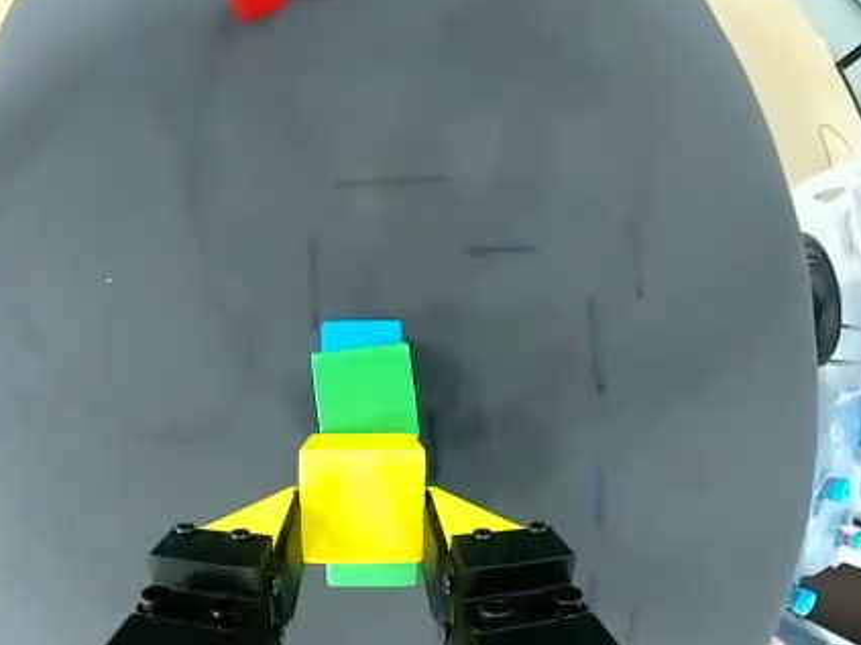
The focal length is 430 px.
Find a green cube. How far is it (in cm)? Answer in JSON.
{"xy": [363, 391], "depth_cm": 12.9}
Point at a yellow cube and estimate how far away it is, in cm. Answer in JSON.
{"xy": [359, 495], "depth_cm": 9.9}
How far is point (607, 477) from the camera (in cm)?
18.1
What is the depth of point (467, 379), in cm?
18.6
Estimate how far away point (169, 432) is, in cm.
18.5
